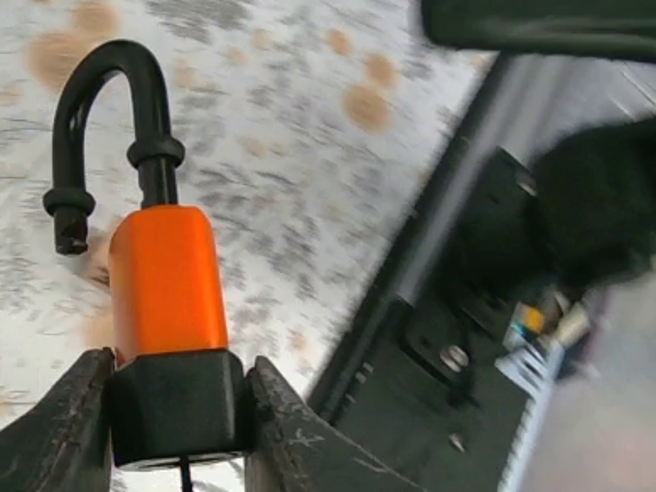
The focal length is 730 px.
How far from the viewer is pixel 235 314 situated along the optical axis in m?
0.422

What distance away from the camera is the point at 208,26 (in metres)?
0.492

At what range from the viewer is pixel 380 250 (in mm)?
501

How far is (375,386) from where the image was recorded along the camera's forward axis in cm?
45.4

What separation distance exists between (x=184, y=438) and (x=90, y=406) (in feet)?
0.050

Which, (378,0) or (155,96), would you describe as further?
(378,0)

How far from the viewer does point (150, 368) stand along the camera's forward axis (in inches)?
4.29

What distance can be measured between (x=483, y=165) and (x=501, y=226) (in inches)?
3.56

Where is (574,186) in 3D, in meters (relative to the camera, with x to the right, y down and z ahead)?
(0.133, -0.032, 0.436)

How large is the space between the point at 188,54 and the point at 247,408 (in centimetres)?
39.8

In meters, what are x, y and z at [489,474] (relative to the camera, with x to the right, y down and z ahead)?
(0.099, 0.144, 0.475)

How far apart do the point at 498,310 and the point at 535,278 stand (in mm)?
44

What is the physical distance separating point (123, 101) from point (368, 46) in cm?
21.3

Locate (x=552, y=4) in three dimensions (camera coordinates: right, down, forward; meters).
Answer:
(0.028, -0.031, 0.103)

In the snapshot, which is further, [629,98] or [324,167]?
[629,98]

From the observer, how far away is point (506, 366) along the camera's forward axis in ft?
1.700

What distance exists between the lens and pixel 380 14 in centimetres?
59.1

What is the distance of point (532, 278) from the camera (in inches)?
19.32

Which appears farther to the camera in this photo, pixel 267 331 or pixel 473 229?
pixel 473 229

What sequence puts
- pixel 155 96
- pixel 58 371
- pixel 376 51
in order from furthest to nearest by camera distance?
pixel 376 51 > pixel 58 371 > pixel 155 96

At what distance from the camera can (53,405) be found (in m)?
0.105

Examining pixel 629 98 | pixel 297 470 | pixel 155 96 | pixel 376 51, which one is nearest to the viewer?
pixel 297 470
